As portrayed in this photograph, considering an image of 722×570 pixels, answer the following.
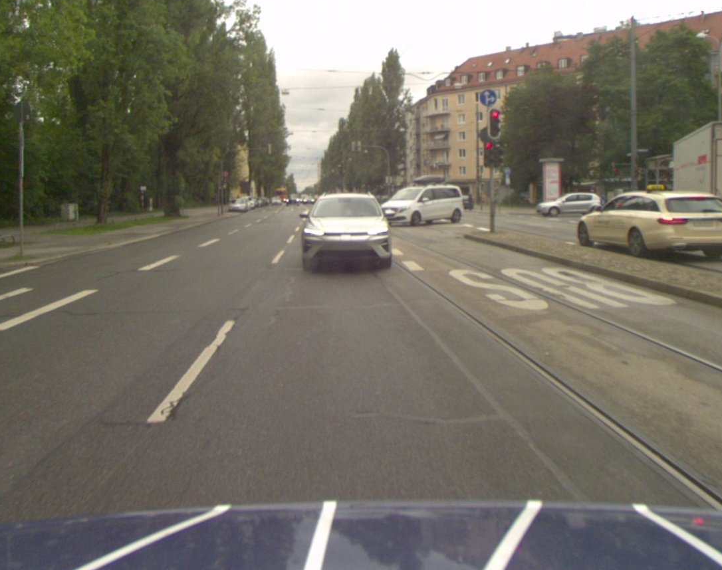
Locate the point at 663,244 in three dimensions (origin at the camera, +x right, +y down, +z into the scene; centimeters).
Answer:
(607, -90, 1260)

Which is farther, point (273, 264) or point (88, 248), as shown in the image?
point (88, 248)

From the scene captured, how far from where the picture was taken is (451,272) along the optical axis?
12355 mm

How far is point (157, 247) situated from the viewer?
2020 centimetres

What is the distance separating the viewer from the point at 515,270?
12.6 metres

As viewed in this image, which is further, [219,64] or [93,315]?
[219,64]

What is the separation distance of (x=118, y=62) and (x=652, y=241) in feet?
76.5

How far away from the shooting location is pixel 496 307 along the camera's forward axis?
8649 mm

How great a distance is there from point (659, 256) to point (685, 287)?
5883 millimetres

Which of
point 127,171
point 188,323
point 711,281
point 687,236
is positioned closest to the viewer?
point 188,323

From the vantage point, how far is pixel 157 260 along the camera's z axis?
1609 centimetres

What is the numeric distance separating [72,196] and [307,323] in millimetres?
36937

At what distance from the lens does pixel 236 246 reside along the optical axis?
19.4m

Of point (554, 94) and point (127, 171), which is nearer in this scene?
point (127, 171)

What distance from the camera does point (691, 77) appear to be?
54146 millimetres

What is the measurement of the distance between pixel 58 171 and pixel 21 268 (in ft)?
87.2

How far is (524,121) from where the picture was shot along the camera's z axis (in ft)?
190

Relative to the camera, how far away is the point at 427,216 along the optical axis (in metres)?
28.7

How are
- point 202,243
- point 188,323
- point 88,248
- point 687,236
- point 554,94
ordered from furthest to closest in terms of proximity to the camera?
point 554,94 → point 202,243 → point 88,248 → point 687,236 → point 188,323

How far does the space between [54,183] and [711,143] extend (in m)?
35.2

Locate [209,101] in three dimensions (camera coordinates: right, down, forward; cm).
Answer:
(-989, -1188, 3732)

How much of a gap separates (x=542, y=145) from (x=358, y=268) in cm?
4508

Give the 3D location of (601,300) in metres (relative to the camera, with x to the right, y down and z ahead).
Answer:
(3.44, 0.17, 9.03)
